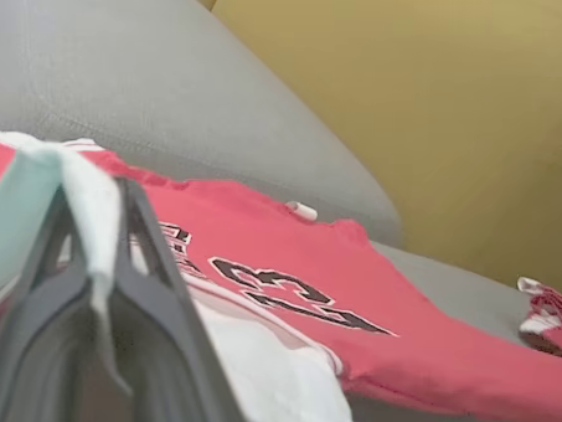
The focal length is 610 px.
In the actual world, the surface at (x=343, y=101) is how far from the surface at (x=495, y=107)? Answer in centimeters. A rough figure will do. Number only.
30

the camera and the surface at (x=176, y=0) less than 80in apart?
yep

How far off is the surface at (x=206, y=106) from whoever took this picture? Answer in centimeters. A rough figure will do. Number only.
77

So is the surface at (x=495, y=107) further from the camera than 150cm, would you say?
nope

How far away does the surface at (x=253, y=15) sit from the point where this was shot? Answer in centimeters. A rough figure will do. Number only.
150

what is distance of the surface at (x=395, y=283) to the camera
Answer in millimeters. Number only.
485

